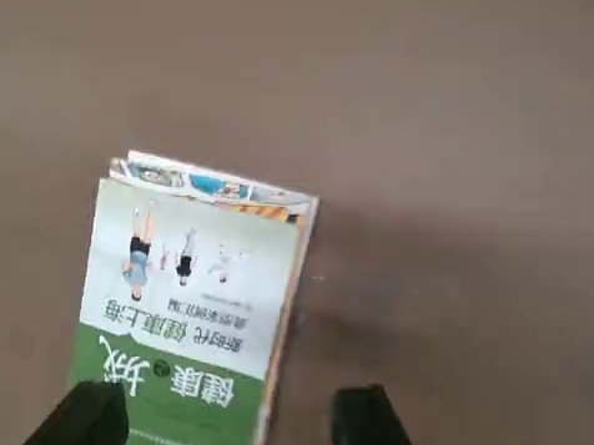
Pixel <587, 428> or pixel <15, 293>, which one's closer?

Pixel <587, 428>.

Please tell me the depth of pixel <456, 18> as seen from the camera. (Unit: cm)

37.1 cm.

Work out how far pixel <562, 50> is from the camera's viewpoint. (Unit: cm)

36.0 cm.

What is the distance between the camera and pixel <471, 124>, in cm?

37.4 cm.

